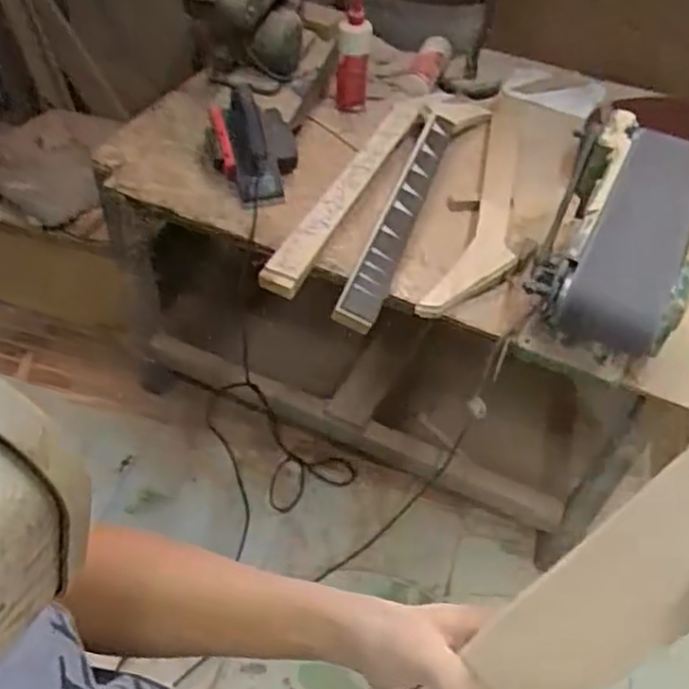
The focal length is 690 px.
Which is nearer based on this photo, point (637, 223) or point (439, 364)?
point (637, 223)

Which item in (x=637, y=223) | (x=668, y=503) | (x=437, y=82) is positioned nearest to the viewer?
(x=668, y=503)

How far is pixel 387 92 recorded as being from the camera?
142.3 centimetres

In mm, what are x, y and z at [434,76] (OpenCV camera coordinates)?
(185, -548, 1405)

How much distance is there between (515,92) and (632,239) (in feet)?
2.778

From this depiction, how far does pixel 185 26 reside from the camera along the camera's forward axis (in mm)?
1566

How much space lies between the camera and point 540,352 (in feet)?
3.330

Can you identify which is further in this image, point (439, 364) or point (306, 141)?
point (439, 364)

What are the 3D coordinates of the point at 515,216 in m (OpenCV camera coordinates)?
(0.303, -0.228, 1.221)

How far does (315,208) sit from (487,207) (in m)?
0.305

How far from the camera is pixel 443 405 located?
5.315ft

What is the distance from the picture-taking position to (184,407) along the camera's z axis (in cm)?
163.7

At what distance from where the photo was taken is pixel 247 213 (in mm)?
1169

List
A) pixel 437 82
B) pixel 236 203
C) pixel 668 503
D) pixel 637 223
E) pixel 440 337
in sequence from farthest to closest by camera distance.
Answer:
pixel 440 337 > pixel 437 82 > pixel 236 203 > pixel 637 223 > pixel 668 503

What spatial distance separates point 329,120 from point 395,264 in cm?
40.1

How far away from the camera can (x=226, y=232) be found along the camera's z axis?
3.782ft

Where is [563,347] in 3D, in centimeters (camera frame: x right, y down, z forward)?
(32.2, 0.5, 100.9)

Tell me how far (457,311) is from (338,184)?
1.006ft

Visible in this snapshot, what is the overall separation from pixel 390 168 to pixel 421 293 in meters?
0.260

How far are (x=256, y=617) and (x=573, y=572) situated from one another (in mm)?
201

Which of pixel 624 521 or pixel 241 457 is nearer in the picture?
pixel 624 521

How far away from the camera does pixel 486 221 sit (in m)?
1.190

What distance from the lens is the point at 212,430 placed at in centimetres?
162.9
